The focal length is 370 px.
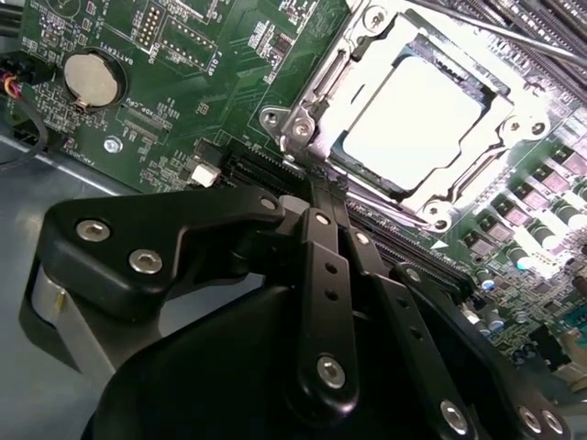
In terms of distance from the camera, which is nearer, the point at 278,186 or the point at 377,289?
the point at 377,289

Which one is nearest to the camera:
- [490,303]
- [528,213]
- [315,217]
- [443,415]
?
[443,415]

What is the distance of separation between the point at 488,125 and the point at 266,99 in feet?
0.287

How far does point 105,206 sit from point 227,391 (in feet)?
0.157

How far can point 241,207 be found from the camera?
103mm

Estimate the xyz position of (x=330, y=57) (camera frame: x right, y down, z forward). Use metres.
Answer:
(0.014, -0.058, 0.131)

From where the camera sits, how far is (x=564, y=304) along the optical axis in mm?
199

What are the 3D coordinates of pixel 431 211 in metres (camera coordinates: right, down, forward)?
(0.063, -0.003, 0.164)

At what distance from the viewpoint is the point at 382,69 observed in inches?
5.15

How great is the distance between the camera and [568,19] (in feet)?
0.410

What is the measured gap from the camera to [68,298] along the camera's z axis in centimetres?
6.9

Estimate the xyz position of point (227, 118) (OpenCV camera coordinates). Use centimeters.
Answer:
(-2.7, -4.1, 14.9)

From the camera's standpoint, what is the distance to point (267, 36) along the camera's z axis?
0.435 feet

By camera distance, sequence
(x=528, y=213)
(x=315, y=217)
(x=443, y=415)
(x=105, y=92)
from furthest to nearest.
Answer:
1. (x=528, y=213)
2. (x=105, y=92)
3. (x=315, y=217)
4. (x=443, y=415)

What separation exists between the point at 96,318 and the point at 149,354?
0.016 m

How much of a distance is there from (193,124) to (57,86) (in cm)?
5.6

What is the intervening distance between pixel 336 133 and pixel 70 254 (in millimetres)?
105

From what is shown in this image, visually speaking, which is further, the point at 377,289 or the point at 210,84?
the point at 210,84

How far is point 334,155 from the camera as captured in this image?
15.2 centimetres

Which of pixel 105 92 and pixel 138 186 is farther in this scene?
pixel 138 186

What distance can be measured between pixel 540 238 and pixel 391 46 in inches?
4.51

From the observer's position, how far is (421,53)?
0.424 feet

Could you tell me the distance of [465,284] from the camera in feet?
0.604
